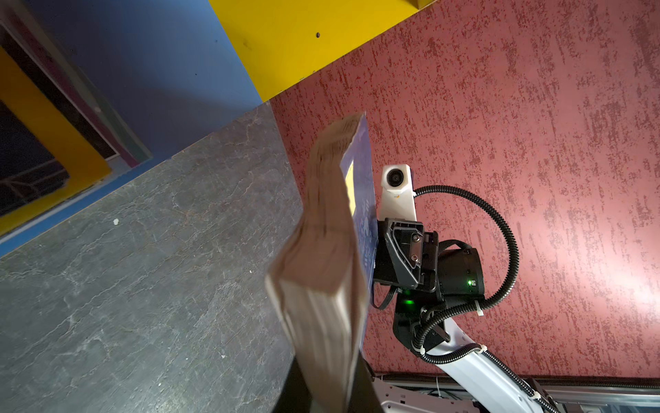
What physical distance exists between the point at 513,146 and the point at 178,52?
675 millimetres

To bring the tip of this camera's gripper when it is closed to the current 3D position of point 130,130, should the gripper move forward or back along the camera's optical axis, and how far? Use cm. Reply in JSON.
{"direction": "forward", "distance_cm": 10.3}

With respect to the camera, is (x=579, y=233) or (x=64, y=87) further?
(x=579, y=233)

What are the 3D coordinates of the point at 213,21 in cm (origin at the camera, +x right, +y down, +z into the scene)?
(-16.2, -24.4, 32.9)

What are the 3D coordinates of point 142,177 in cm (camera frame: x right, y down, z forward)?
(-26.7, -3.7, 33.4)

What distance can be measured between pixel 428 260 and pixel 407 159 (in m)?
0.43

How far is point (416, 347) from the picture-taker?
0.32 metres

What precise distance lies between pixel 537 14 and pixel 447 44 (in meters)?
0.17

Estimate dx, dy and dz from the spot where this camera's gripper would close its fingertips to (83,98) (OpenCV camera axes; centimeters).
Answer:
(-18.2, -12.5, 7.9)

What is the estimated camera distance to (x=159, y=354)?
302 mm

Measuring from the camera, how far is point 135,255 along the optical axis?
30.5 centimetres

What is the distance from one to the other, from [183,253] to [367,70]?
0.60 metres

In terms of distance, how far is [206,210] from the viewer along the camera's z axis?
413 mm

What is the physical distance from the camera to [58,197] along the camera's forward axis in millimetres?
130

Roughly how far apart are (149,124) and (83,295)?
19.5cm

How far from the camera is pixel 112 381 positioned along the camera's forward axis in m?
0.26

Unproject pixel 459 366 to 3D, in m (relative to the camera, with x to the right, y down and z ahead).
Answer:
(0.190, 0.215, 0.331)

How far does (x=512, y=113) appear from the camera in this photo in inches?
21.11

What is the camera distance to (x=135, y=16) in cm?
23.0

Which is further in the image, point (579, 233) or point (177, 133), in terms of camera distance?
point (579, 233)

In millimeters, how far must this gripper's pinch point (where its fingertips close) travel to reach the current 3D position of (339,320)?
40

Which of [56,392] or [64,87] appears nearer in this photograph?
[64,87]

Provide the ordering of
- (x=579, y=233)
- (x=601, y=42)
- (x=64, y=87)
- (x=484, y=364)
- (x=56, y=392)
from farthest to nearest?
1. (x=579, y=233)
2. (x=601, y=42)
3. (x=484, y=364)
4. (x=56, y=392)
5. (x=64, y=87)

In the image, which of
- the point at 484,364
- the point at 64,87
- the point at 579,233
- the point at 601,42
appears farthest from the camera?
the point at 579,233

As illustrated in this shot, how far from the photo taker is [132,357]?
0.28 meters

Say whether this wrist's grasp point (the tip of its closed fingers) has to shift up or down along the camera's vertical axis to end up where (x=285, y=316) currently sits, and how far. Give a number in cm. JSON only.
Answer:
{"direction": "up", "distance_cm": 2.1}

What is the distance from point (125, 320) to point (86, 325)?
3.5cm
